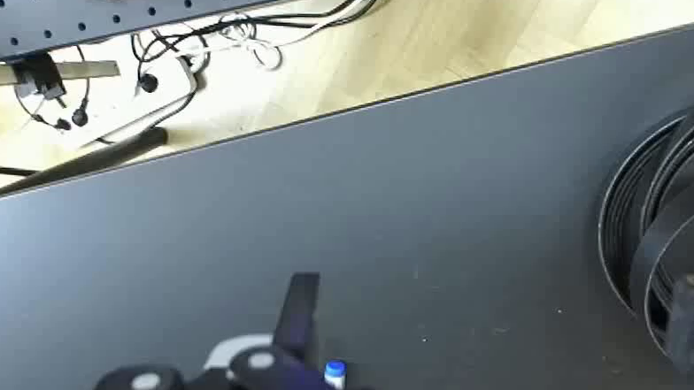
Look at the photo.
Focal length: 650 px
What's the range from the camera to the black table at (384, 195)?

approximately 54.6 centimeters

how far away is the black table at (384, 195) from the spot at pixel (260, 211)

approximately 10.8 centimeters

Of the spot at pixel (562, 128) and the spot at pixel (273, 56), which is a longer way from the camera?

the spot at pixel (273, 56)

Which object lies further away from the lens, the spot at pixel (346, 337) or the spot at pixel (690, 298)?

the spot at pixel (346, 337)

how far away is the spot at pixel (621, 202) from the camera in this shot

approximately 49.9 centimeters

